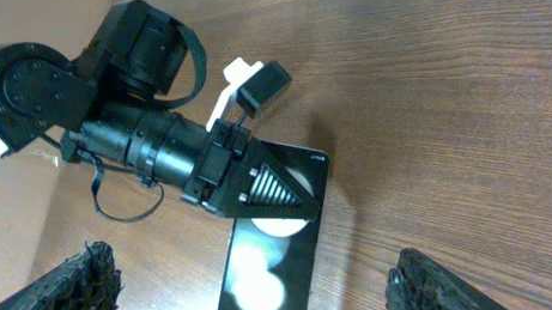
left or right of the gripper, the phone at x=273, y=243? right
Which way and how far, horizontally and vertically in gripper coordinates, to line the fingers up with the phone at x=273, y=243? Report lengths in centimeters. right: 1.2, down: 14.5
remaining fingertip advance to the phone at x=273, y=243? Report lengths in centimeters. 17.0
